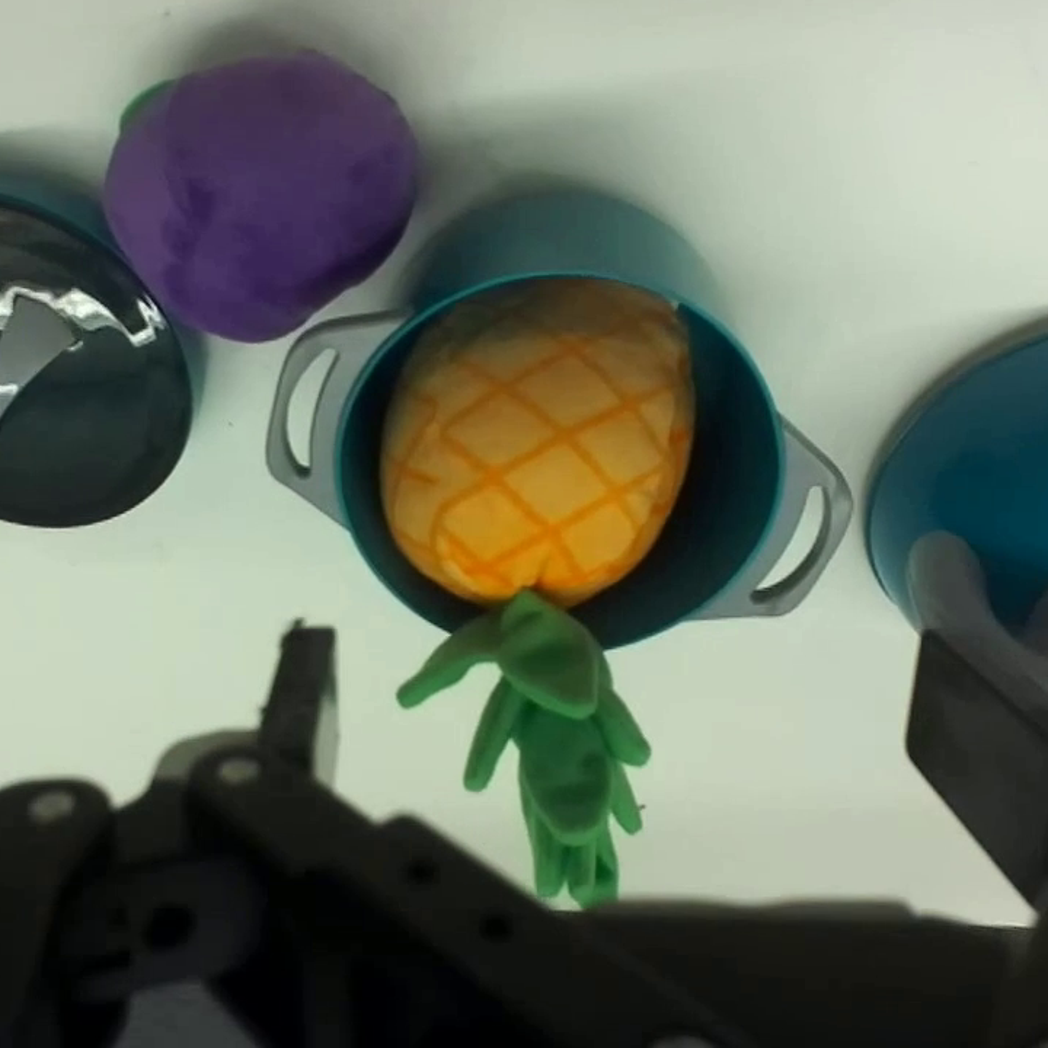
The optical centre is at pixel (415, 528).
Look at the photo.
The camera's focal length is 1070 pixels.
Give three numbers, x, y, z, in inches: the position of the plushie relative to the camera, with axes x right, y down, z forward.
(1.2, -0.8, 9.7)

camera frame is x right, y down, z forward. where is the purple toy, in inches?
(-1.4, -3.2, 10.2)

